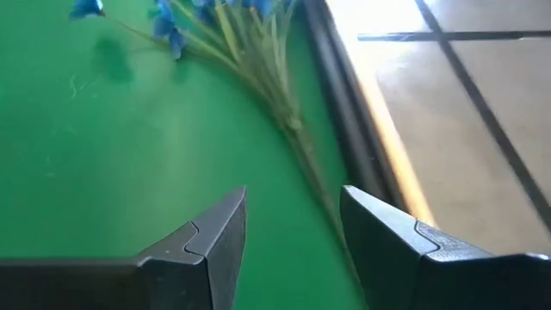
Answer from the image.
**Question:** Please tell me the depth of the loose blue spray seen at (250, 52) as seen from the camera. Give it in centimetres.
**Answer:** Roughly 20.0 cm.

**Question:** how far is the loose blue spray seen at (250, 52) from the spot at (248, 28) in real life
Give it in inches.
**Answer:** Roughly 0.7 in.

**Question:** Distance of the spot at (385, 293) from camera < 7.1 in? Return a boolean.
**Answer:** True

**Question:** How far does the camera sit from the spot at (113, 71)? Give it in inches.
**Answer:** Roughly 7.7 in.

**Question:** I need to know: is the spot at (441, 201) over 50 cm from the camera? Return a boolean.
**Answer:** True

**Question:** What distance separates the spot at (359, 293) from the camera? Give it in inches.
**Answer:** Roughly 5.5 in.

